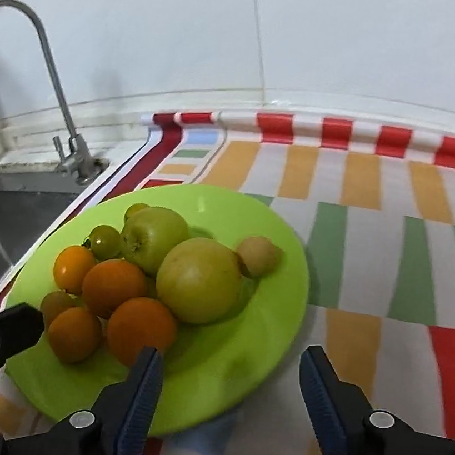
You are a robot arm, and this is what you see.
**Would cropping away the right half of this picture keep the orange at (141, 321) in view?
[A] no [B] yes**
B

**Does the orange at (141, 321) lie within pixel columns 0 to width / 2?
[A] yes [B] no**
A

